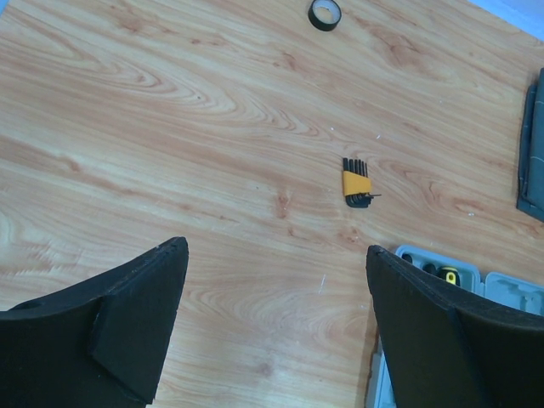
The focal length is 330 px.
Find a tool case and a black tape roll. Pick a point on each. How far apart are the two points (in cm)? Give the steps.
Tool case: pixel (522, 295), depth: about 42.6 cm
Black tape roll: pixel (325, 25), depth: about 42.1 cm
Difference across the image: about 43.1 cm
Depth difference = 42.6 - 42.1 = 0.5 cm
Straight-line distance = sqrt(difference across the image^2 + depth difference^2) = sqrt(43.1^2 + 0.5^2) = 43.1 cm
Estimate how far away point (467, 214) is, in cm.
43.9
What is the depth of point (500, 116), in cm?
49.4
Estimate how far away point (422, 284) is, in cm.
9.6
